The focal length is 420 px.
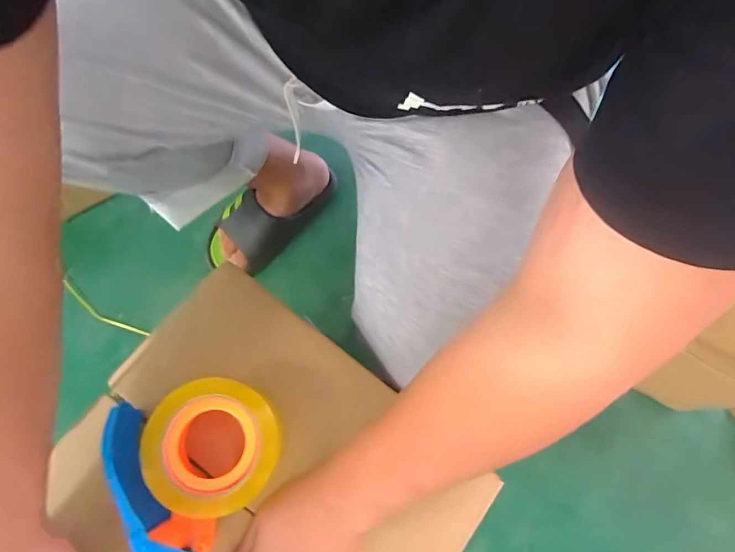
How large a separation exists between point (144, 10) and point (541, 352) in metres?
0.413

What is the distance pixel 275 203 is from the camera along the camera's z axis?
2.275 feet

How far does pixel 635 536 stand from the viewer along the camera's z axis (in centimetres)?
62.0

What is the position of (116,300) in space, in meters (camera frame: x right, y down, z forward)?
(-0.434, 0.044, 0.723)

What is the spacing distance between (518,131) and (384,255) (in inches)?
6.49

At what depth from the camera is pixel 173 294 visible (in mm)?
786

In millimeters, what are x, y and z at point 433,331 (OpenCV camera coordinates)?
(61, 52, 385)

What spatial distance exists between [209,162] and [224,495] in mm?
379

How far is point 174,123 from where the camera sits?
1.388ft

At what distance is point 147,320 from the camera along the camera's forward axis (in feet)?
2.457

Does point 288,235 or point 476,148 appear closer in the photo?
point 476,148

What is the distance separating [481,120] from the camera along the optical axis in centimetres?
39.5

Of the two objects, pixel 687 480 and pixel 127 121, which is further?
pixel 687 480

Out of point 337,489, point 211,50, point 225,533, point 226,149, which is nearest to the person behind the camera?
point 337,489

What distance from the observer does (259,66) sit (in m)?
0.426

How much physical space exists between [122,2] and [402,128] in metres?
0.256

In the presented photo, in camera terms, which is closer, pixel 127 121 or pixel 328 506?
pixel 328 506

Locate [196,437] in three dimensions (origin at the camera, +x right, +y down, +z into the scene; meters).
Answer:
(-0.152, 0.145, 0.365)

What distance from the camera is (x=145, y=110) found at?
0.398m

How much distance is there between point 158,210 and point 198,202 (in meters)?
0.053

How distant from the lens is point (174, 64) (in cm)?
40.1

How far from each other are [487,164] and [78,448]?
0.451 metres

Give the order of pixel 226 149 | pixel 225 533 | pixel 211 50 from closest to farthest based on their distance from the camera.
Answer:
pixel 225 533, pixel 211 50, pixel 226 149
